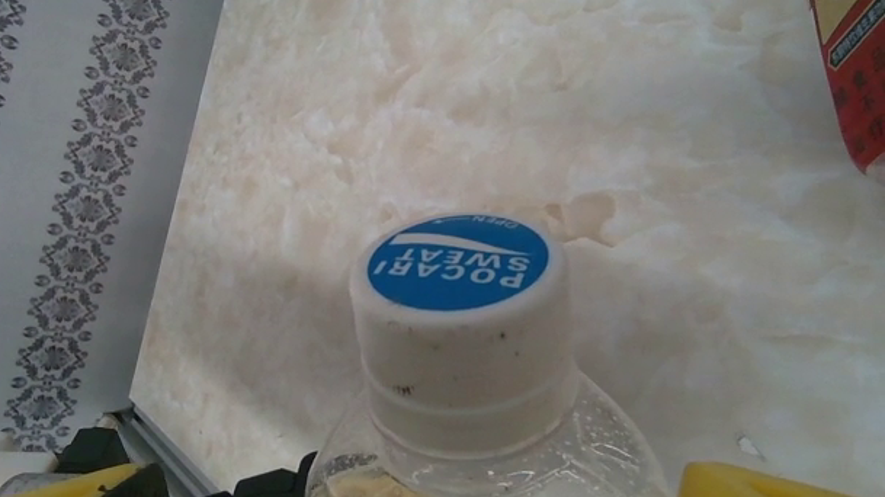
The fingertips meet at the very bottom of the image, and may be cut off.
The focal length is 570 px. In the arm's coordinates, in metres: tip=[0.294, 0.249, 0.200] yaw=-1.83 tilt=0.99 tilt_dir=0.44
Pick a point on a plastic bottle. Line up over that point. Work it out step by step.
Plastic bottle: pixel (483, 487)
Spot straight below the gripper: (752, 448)
Offset right in the image ≈ 0.002 m
Offset up in the image ≈ 0.000 m
Image right, in the arm's axes = (cos(yaw), sin(yaw)) = (cos(-1.83), sin(-1.83)) = (-0.256, -0.967)
Image up, in the arm's axes = (-sin(yaw), cos(yaw)) = (0.967, -0.256)
Move = offset right × image right + offset up × image up = 0.002 × (-0.256, -0.967) + 0.000 × (0.967, -0.256) = (-0.001, -0.002) m
Target = tip + move = (0.294, 0.249) + (-0.001, -0.002) = (0.293, 0.247) m
Length of the move = √((-0.001)² + (-0.002)²) = 0.002 m
Lined up already (within 0.02 m)? 0.002 < 0.02, so yes
